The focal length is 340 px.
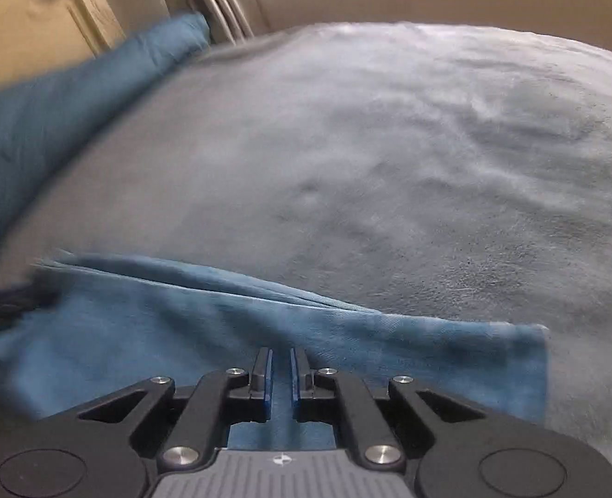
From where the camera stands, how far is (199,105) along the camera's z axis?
49.9 centimetres

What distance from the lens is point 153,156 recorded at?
42.3cm

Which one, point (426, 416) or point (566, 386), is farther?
point (566, 386)

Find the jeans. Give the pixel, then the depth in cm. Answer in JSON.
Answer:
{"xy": [401, 349], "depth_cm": 15.8}

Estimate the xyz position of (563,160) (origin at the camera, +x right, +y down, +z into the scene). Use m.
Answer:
(0.215, -0.077, 0.223)

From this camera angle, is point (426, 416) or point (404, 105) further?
point (404, 105)

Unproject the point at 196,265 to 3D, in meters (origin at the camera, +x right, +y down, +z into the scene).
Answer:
(-0.077, 0.011, 0.235)

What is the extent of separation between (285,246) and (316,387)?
0.143 metres

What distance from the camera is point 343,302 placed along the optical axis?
0.640ft

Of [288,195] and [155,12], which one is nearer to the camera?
[288,195]

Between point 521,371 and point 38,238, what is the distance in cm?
55.5

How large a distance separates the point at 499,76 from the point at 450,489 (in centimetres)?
44.0

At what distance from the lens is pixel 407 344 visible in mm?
158

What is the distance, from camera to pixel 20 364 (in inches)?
8.65

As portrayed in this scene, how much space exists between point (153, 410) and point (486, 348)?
0.143 meters

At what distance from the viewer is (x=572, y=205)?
0.193 m

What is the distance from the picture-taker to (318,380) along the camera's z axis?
10.1cm

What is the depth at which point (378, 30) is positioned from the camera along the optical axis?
0.556 metres

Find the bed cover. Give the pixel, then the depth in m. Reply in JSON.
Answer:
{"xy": [377, 163], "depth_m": 0.271}
